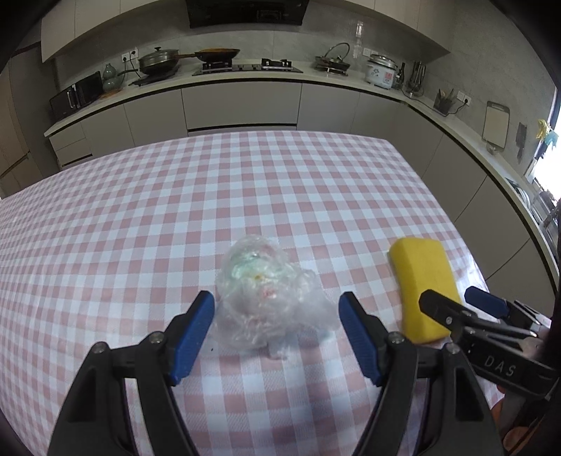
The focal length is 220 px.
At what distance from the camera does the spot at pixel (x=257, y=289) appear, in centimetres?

11.7 centimetres

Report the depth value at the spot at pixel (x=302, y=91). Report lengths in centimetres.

115.4 centimetres

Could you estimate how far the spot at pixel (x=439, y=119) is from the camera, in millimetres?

937 millimetres

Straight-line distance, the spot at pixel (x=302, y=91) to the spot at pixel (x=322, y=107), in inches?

7.7 inches

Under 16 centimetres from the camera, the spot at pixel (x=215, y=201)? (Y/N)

N

